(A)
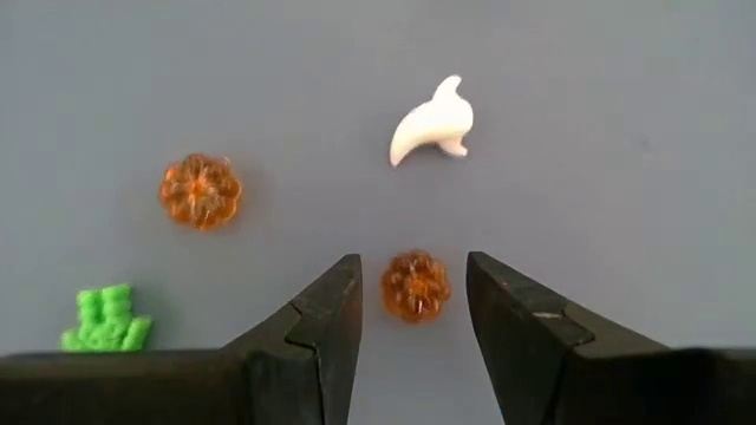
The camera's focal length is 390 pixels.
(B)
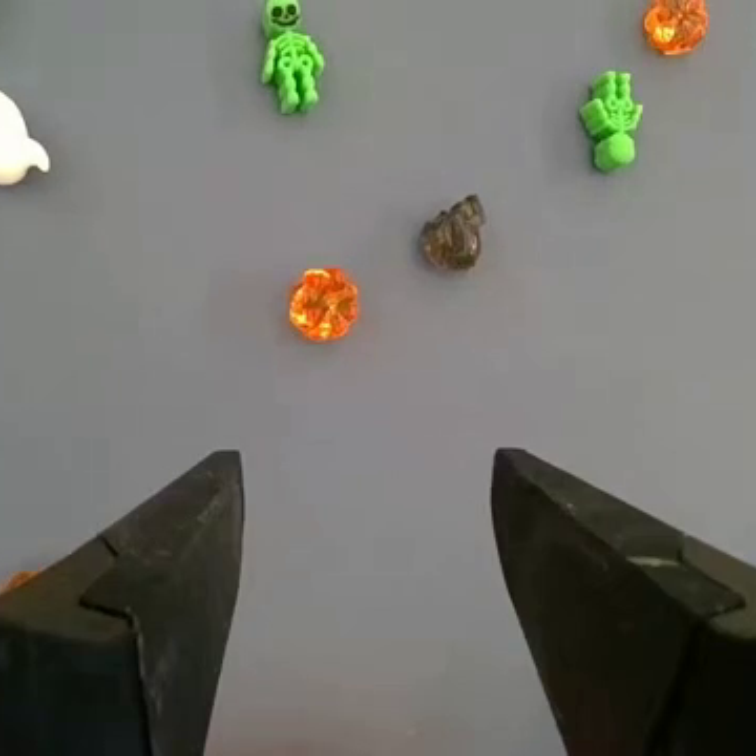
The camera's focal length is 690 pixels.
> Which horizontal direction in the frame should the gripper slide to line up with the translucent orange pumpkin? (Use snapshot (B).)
Right.
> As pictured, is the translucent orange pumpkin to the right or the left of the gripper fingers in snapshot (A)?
Left.
